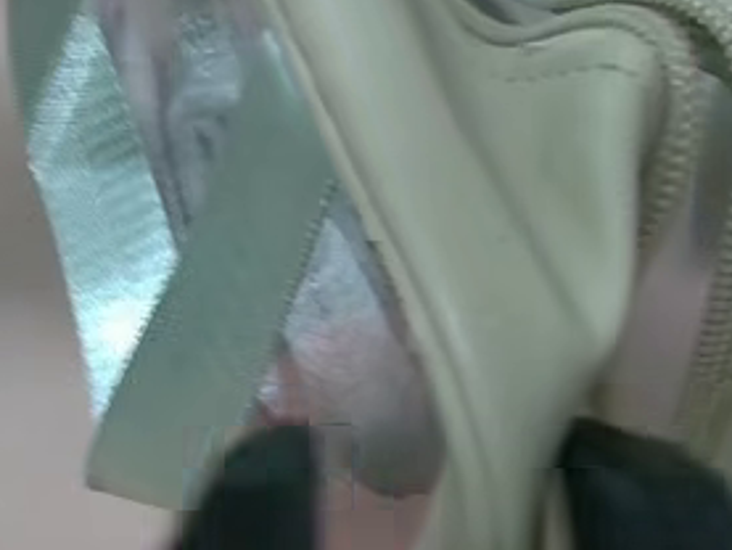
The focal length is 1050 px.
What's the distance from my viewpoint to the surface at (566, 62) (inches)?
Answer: 4.0 in from the camera.
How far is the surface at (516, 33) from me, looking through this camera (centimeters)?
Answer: It's roughly 10.9 cm from the lens.
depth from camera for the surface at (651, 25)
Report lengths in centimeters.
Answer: Around 10.1 cm.
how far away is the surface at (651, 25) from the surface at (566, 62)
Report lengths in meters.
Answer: Somewhere around 0.009 m.
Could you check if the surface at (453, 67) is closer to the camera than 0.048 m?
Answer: Nope
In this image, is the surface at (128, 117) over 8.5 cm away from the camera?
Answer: Yep
